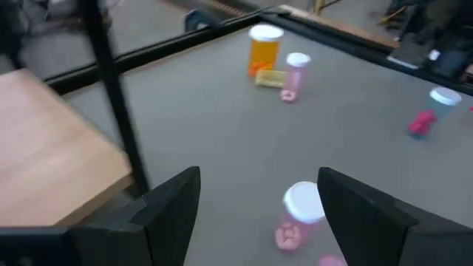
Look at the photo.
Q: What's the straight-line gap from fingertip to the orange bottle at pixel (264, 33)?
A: 27.5 centimeters
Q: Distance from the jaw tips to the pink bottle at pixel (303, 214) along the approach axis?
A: 1.9 centimeters
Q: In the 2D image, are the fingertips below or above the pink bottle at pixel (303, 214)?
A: above
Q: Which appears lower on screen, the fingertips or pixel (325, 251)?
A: pixel (325, 251)
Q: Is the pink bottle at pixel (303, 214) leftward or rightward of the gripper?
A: right
